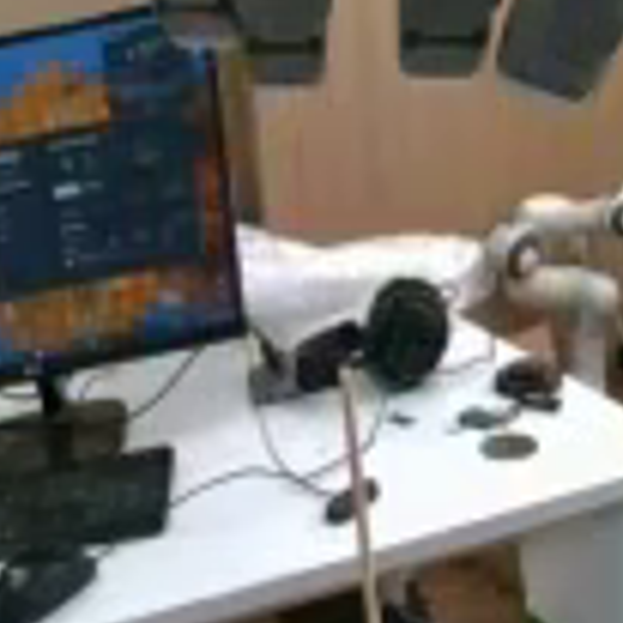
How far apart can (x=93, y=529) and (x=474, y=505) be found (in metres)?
0.37

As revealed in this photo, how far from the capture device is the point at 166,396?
114.6cm

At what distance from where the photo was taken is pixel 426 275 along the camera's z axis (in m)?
1.18

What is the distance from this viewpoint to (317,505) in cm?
82.7

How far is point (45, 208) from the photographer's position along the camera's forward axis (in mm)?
996

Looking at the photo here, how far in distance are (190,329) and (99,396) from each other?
0.747 feet

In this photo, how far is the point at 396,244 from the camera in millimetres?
1227

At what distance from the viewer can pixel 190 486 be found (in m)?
0.90

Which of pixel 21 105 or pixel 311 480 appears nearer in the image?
pixel 311 480

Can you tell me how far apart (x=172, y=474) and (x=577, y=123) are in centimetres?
233.3

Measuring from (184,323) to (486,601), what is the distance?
130.2 centimetres

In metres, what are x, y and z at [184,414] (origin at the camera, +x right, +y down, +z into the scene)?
(-0.168, 0.102, 1.079)

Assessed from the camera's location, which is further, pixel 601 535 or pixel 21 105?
pixel 21 105

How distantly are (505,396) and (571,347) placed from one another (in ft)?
6.07

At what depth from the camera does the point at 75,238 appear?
1.00m

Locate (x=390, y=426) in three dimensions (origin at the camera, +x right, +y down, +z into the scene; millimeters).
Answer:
(88, 100, 968)

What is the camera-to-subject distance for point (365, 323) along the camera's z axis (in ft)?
3.55

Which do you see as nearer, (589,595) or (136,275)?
(589,595)

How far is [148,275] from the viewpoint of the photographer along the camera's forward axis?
1.01m

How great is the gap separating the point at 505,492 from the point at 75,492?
1.463ft

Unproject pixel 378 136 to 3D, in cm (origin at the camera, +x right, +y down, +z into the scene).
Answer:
(20.2, -41.2, 265.1)
